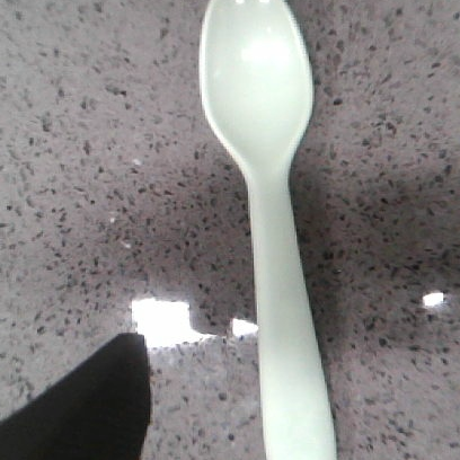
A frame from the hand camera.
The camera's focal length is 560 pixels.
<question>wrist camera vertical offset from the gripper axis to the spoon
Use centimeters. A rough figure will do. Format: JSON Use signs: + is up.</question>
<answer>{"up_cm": 5}</answer>
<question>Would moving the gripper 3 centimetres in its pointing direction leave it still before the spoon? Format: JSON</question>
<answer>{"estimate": true}</answer>
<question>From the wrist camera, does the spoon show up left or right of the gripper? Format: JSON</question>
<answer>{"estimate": "left"}</answer>
